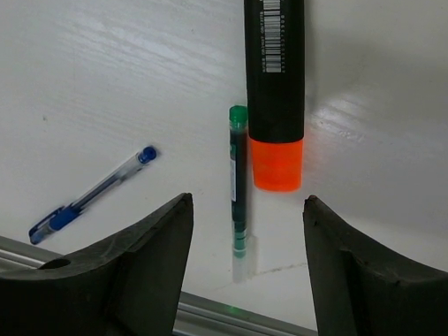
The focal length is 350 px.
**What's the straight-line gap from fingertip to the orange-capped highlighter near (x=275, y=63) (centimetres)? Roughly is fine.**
It measures 6 cm.

